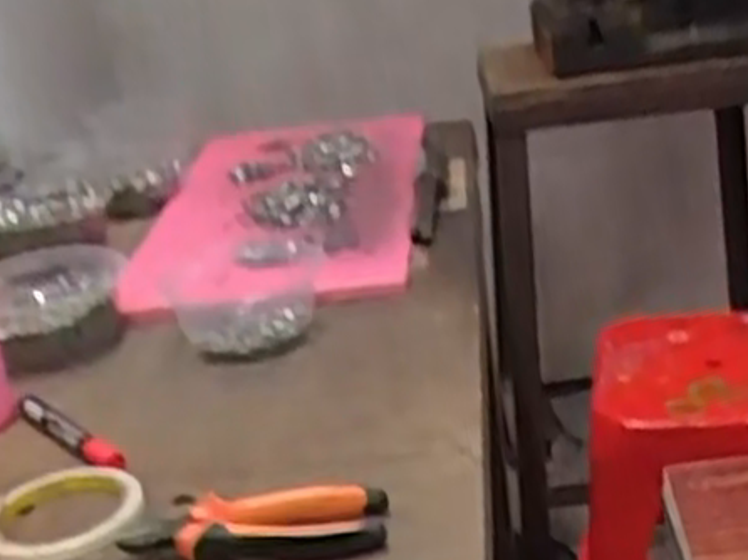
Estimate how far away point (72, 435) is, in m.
0.866
